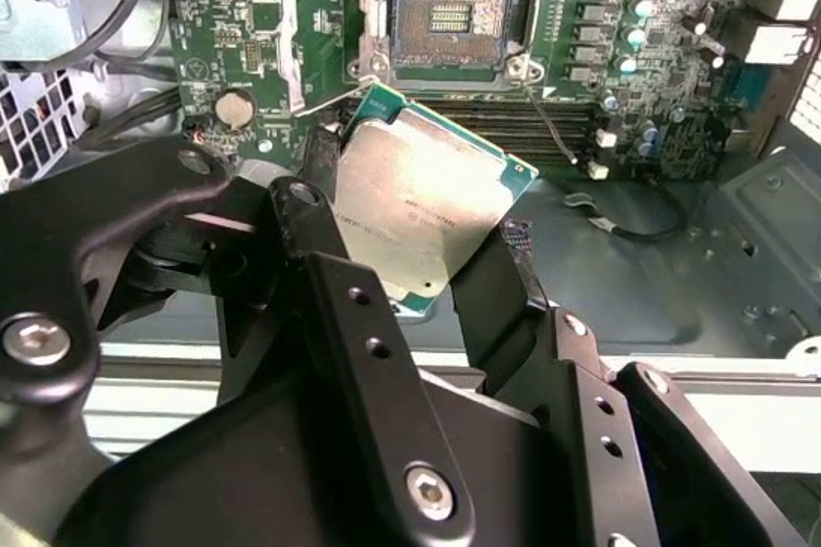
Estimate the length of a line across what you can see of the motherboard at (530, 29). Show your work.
Physical size ≈ 30.3 cm
Edge pixels: (172, 29), (811, 29)
Size in pixels = 811 − 172 = 639 px
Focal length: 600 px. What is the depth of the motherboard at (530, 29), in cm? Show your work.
Depth = focal length × physical size ÷ size in pixels = 600 × 30.3 ÷ 639 = 28.5 cm
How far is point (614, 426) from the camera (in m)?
0.088
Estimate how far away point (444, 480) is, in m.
0.066
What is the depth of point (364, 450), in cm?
6.5
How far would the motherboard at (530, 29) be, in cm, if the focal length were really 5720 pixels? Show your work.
Depth = focal length × physical size ÷ size in pixels = 5720 × 30.3 ÷ 639 = 271.2 cm
